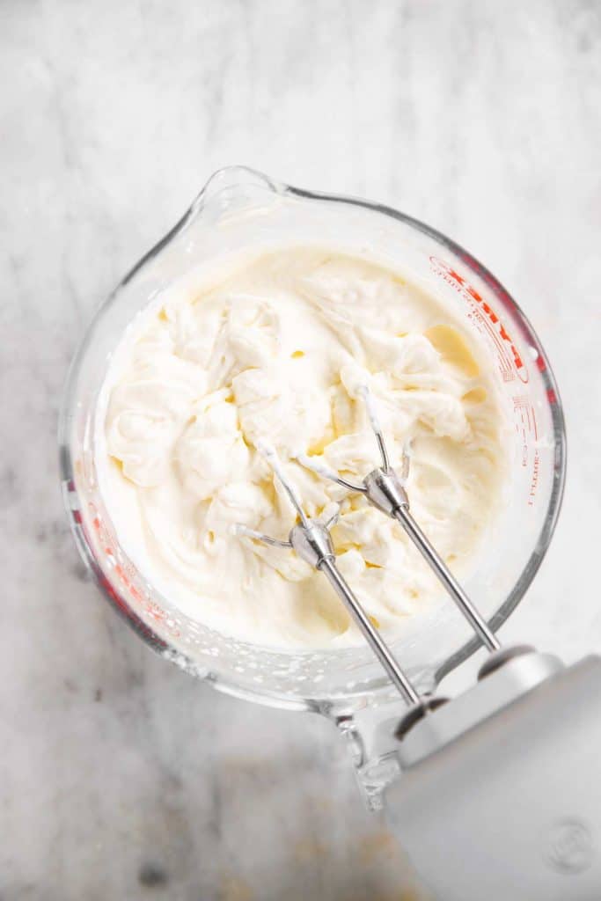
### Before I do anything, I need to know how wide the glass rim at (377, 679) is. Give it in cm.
The glass rim at (377, 679) has a width of 16.9 centimeters.

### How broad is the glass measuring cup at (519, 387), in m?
In reality, the glass measuring cup at (519, 387) is 0.173 meters wide.

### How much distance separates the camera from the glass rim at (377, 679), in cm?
The distance between the lens and the glass rim at (377, 679) is 49.2 centimeters.

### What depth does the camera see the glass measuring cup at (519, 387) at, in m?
The range from the camera to the glass measuring cup at (519, 387) is 0.512 meters.

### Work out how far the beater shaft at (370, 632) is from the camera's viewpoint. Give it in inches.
Measured from the camera, the beater shaft at (370, 632) is 17.9 inches away.

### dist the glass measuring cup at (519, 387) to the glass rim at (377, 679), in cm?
From the glass measuring cup at (519, 387) to the glass rim at (377, 679) it is 11.2 centimeters.

